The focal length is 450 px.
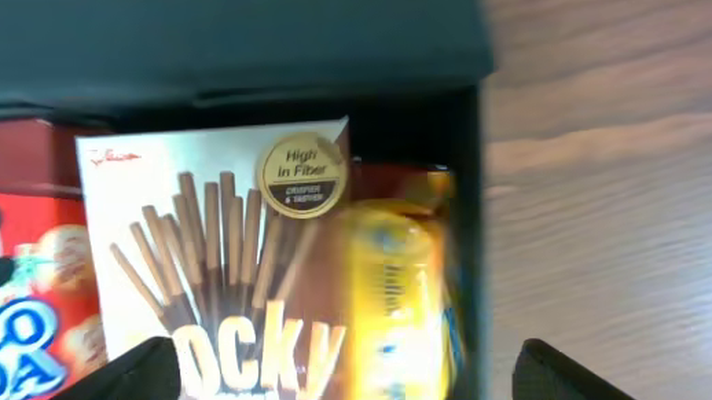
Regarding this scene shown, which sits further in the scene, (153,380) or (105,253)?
(105,253)

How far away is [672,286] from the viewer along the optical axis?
230 mm

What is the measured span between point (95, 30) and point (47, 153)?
0.128ft

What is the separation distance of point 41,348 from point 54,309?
1.1 centimetres

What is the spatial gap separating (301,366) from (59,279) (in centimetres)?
7.3

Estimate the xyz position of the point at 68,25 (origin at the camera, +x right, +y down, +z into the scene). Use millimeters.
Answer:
(-74, -45, 111)

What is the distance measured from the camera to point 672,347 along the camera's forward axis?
0.235 m

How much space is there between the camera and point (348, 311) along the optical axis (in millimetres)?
130

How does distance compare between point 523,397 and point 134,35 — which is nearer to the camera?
point 523,397

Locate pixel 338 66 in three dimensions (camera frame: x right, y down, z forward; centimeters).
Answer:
(-0.5, -3.5, 11.7)

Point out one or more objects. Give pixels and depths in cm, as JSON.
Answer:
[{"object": "yellow packet", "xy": [402, 298], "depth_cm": 13.1}, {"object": "Pocky packet", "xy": [230, 298], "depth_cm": 12.6}]

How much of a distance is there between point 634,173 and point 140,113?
21.7cm

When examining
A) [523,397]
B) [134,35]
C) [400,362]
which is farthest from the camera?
[400,362]

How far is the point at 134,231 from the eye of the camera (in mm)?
122

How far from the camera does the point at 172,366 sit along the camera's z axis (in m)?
0.092

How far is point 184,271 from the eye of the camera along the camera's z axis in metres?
0.125

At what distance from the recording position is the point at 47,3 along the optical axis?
0.113 metres

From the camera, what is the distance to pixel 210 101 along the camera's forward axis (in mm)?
120
